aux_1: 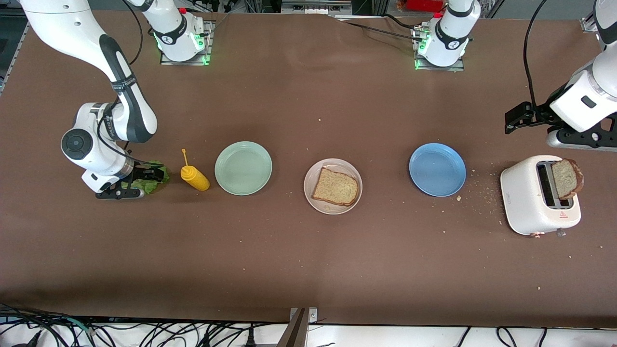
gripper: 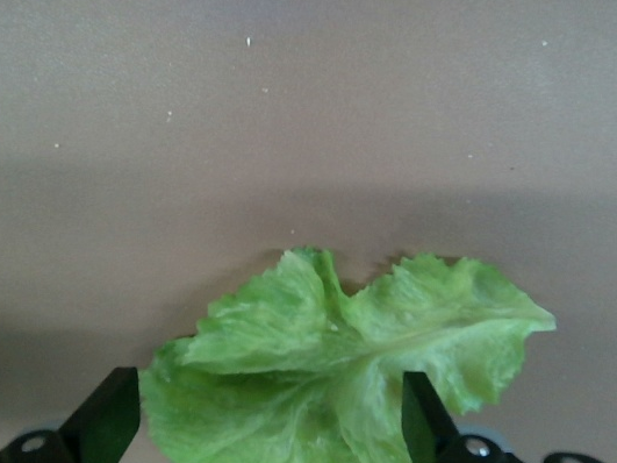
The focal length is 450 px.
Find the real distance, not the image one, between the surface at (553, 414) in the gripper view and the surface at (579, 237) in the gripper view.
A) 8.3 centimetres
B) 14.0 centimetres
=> A
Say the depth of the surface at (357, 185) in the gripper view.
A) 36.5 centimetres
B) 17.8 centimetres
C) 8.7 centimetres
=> B
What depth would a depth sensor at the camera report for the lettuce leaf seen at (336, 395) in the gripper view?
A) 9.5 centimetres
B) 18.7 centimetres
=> B
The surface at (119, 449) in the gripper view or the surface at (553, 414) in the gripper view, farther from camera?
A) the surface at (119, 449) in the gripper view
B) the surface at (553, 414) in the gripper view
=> B
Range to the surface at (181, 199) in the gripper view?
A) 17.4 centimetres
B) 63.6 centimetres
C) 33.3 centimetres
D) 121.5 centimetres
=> A
